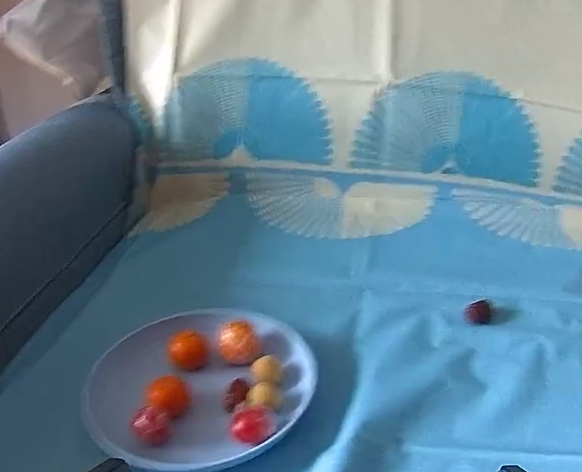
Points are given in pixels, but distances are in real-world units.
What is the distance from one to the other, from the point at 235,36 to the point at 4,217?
39.6 centimetres

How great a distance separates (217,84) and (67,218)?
28.3cm

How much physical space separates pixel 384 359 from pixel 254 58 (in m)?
0.470

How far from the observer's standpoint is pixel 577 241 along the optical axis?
613 millimetres

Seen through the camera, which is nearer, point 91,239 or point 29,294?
point 29,294

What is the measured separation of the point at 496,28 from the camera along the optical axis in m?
0.666

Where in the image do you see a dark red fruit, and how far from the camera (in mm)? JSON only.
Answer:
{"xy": [479, 311], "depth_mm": 492}

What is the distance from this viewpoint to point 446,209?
2.294ft

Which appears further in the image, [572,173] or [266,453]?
[572,173]

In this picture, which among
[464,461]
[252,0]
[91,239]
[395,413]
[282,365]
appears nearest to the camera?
[464,461]

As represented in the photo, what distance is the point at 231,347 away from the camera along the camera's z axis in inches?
17.91

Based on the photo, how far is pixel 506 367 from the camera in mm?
436

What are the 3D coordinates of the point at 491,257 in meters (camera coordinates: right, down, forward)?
(0.225, 0.019, 0.594)

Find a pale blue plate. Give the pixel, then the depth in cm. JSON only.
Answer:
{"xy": [296, 374], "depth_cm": 43.6}

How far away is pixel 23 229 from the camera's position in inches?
21.30

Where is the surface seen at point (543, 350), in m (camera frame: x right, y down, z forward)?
(0.228, 0.097, 0.451)

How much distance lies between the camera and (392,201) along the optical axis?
0.723 metres

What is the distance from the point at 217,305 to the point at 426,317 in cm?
20.9

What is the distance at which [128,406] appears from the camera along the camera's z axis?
417mm
